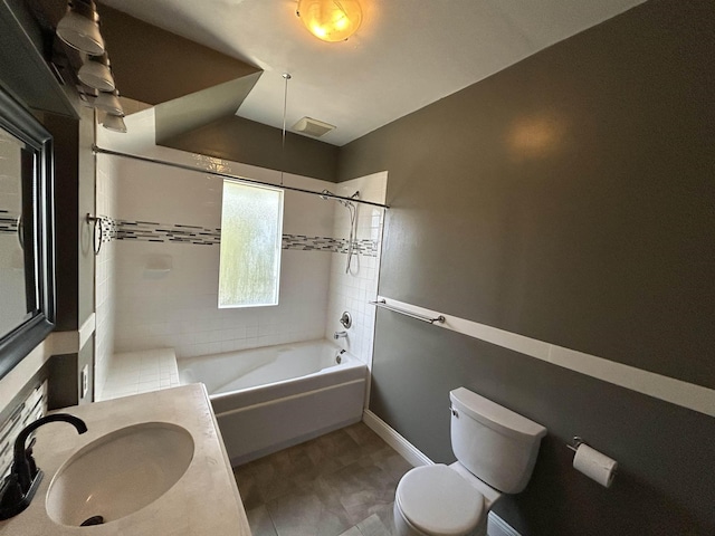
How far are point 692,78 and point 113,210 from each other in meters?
3.15

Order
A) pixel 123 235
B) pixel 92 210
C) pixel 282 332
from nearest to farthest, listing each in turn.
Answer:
pixel 92 210 → pixel 123 235 → pixel 282 332

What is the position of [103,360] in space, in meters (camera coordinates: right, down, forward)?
(-1.60, 0.58, 1.77)

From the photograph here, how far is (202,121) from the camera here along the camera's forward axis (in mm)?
2273

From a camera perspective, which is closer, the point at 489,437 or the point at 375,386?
the point at 489,437

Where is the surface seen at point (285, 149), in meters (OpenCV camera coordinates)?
(-0.72, -1.19, 2.81)

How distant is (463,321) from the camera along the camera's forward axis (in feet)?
5.86

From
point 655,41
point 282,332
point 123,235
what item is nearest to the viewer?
point 655,41

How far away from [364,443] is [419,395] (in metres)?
0.67

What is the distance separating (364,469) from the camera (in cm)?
204

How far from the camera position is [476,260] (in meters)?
1.74

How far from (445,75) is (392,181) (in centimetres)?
83

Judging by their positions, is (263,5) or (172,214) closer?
(263,5)

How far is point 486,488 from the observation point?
1450 mm

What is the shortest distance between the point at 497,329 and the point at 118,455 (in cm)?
177

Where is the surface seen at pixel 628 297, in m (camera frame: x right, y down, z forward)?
(1.13, 0.12, 1.17)

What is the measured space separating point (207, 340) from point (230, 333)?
0.67ft

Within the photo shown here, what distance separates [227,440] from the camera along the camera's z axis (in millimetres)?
1908

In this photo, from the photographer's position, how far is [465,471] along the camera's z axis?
5.11 feet

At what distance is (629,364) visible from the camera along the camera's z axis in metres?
1.16

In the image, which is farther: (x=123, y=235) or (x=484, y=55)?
(x=123, y=235)

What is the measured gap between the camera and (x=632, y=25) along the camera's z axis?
1165mm

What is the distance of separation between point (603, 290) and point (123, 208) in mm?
3047
